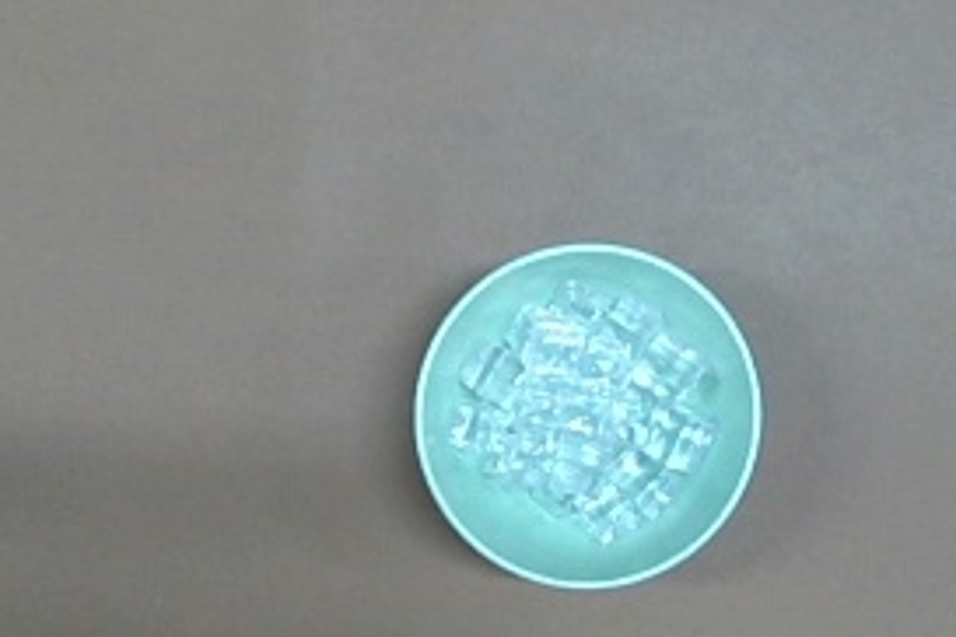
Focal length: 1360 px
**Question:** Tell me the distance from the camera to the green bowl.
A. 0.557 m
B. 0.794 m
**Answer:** A

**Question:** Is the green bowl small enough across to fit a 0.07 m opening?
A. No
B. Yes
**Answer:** A

